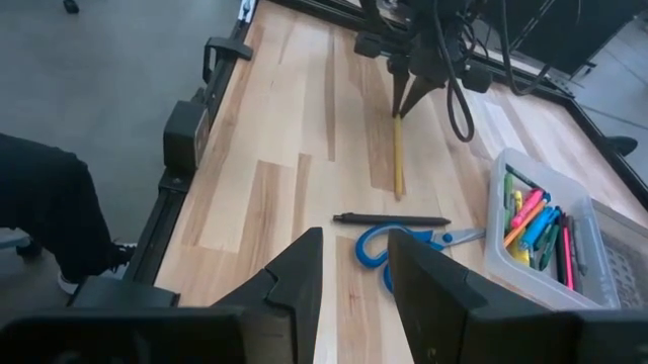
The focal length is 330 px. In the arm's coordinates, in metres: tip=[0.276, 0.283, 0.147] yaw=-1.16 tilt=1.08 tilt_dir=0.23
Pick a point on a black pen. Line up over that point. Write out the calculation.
Black pen: at (349, 217)
Going straight down, the gripper lands at: (261, 352)
Gap right in the image ≈ 0.073 m
Gap up in the image ≈ 0.130 m
Image right, in the arm's axes = (cos(yaw), sin(yaw)) = (cos(-1.16), sin(-1.16)) = (0.399, -0.917)
Image up, in the arm's axes = (-sin(yaw), cos(yaw)) = (0.917, 0.399)
Move = gap right × image right + gap up × image up = 0.073 × (0.399, -0.917) + 0.130 × (0.917, 0.399) = (0.148, -0.015) m
New position = tip + move = (0.276, 0.283) + (0.148, -0.015) = (0.424, 0.268) m
Length of the move = √(0.148² + (-0.015)²) = 0.149 m
Lined up before the move (within 0.02 m)? 0.149 ≥ 0.02, so no
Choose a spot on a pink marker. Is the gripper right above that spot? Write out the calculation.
Pink marker: at (537, 195)
Going straight down, the gripper lands at: (261, 352)
Gap right in the image ≈ 0.352 m
Gap up in the image ≈ 0.221 m
Image right, in the arm's axes = (cos(yaw), sin(yaw)) = (cos(-1.16), sin(-1.16)) = (0.399, -0.917)
Image up, in the arm's axes = (-sin(yaw), cos(yaw)) = (0.917, 0.399)
Move = gap right × image right + gap up × image up = 0.352 × (0.399, -0.917) + 0.221 × (0.917, 0.399) = (0.343, -0.235) m
New position = tip + move = (0.276, 0.283) + (0.343, -0.235) = (0.619, 0.048) m
Length of the move = √(0.343² + (-0.235)²) = 0.416 m
Lined up (within 0.02 m)? 0.416 ≥ 0.02, so no
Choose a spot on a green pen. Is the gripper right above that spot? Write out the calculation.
Green pen: at (552, 239)
Going straight down, the gripper lands at: (261, 352)
Gap right in the image ≈ 0.340 m
Gap up in the image ≈ 0.151 m
Image right, in the arm's axes = (cos(yaw), sin(yaw)) = (cos(-1.16), sin(-1.16)) = (0.399, -0.917)
Image up, in the arm's axes = (-sin(yaw), cos(yaw)) = (0.917, 0.399)
Move = gap right × image right + gap up × image up = 0.340 × (0.399, -0.917) + 0.151 × (0.917, 0.399) = (0.274, -0.252) m
New position = tip + move = (0.276, 0.283) + (0.274, -0.252) = (0.550, 0.031) m
Length of the move = √(0.274² + (-0.252)²) = 0.372 m
Lined up (within 0.02 m)? 0.372 ≥ 0.02, so no
